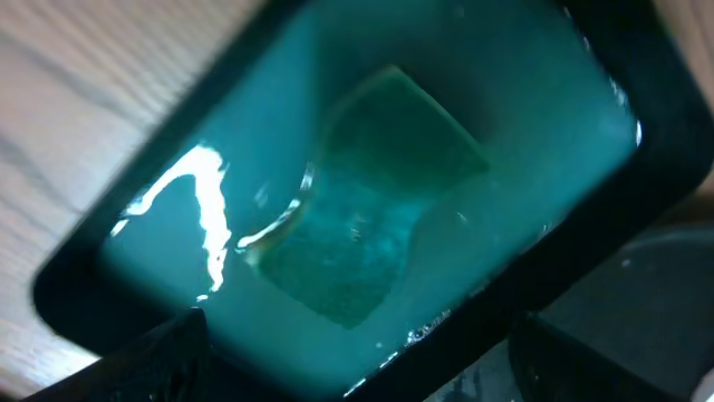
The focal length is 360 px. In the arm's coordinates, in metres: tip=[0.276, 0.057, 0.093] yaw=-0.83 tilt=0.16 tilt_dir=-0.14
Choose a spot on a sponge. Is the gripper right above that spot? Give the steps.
Sponge: pixel (368, 211)
Spot straight below the gripper: (336, 210)
Gap right in the picture ~ 0.016 m
Gap up in the picture ~ -0.001 m
Picture right, in the arm's axes = (cos(yaw), sin(yaw)) = (cos(-0.83), sin(-0.83)) = (0.675, -0.738)
Picture up, in the arm's axes = (-sin(yaw), cos(yaw)) = (0.738, 0.675)
Move = gap right * picture right + gap up * picture up = 0.016 * (0.675, -0.738) + (-0.001) * (0.738, 0.675) = (0.010, -0.012) m
Goal = tip + move = (0.276, 0.057) + (0.010, -0.012) = (0.286, 0.045) m
Length of the move = sqrt(0.010**2 + (-0.012)**2) = 0.016 m
Lined up (within 0.02 m)? 0.016 < 0.02, so yes
